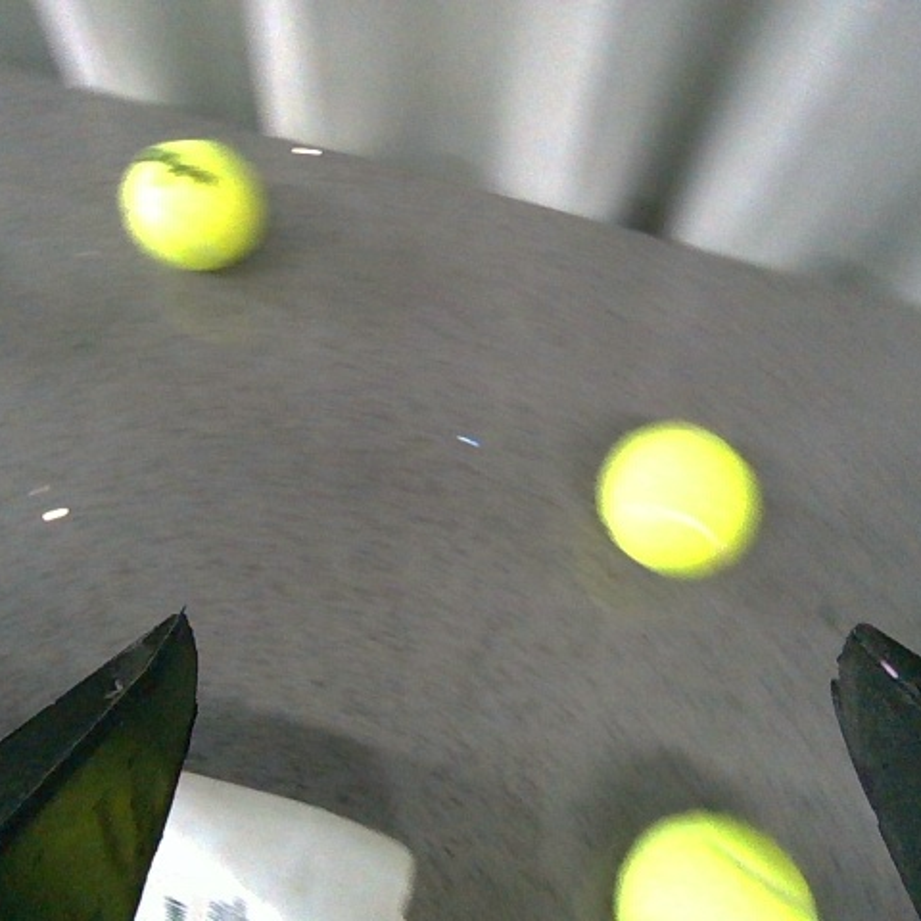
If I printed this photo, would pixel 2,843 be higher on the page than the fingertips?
No.

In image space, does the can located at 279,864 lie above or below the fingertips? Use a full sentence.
In the picture, the can located at 279,864 is below the fingertips.

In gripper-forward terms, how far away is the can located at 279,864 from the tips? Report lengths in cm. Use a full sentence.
To be level with the can located at 279,864, the gripper must still advance 7.0 cm.

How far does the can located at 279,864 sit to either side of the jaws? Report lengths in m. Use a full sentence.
The sideways correction needed to align the end effector with the can located at 279,864 is 0.060 m left.

